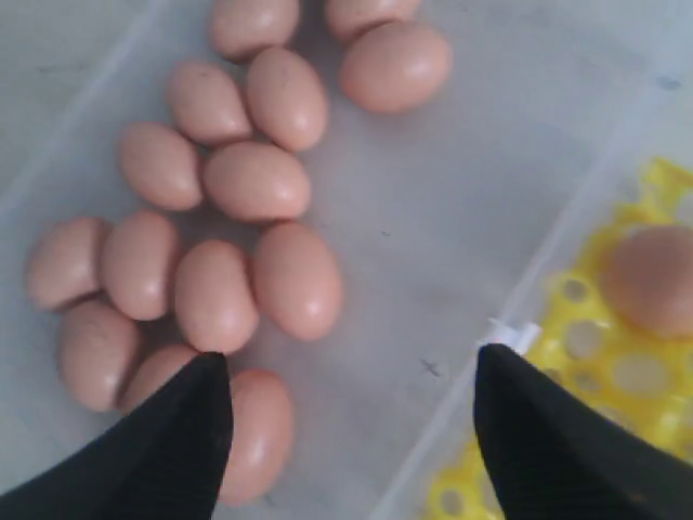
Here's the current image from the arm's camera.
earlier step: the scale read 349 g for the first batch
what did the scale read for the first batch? 349 g
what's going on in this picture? a gripper with two dark fingers is held over a bunch of brown eggs on a pale grey surface, with a yellow holder full of holes off to the right.
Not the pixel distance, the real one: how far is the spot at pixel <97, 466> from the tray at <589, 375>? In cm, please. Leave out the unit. 19.7
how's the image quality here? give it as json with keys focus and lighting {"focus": "soft and a bit blurry", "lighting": "fairly even, no harsh shadows"}
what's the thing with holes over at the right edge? a yellow egg holder
